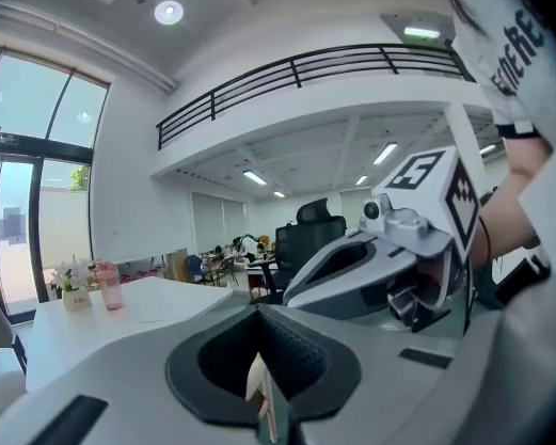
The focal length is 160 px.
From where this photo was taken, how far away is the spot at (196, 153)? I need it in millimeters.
2395 mm.
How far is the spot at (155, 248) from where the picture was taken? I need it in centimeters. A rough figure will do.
270 cm.
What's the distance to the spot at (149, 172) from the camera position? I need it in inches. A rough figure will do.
106 in.
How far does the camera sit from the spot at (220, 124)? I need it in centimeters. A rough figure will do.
221 cm.
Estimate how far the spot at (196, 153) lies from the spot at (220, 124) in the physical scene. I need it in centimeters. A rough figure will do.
63 cm.
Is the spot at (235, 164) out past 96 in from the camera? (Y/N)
Y.
